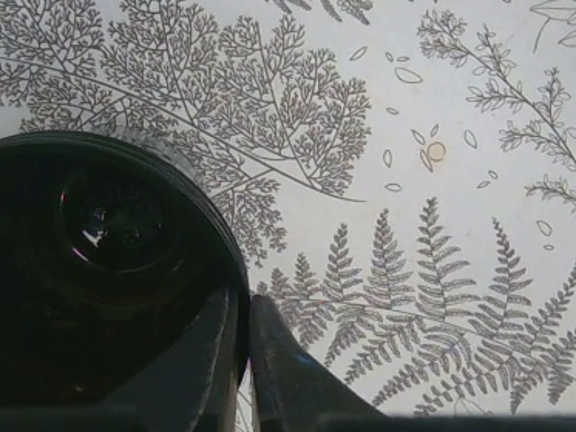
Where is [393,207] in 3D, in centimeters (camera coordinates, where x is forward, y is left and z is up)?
(24.9, -4.2, 0.3)

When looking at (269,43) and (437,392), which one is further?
(437,392)

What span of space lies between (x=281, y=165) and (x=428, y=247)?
71 millimetres

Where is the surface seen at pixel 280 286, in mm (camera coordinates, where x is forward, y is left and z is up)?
(254, 3, -29)

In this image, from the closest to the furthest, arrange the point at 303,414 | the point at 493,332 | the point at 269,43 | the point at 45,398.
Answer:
1. the point at 303,414
2. the point at 45,398
3. the point at 269,43
4. the point at 493,332

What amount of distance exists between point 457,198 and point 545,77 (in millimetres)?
56

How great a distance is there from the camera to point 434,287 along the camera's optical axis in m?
0.261

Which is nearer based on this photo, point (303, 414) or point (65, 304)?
point (303, 414)

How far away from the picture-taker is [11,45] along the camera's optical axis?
0.215 m

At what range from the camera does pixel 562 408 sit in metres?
0.286

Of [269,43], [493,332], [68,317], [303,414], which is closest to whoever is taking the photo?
[303,414]

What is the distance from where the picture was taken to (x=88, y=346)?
188mm

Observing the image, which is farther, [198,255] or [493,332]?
[493,332]

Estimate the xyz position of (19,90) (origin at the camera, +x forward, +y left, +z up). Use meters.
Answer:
(0.220, 0.100, 0.047)

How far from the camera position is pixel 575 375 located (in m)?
0.281

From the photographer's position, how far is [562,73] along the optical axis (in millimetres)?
240

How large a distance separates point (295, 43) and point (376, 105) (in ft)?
0.127

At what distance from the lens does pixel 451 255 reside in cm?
25.7

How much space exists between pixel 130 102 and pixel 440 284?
0.484 feet

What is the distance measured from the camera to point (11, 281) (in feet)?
0.602

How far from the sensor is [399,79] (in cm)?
23.4

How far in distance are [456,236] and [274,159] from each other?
83mm
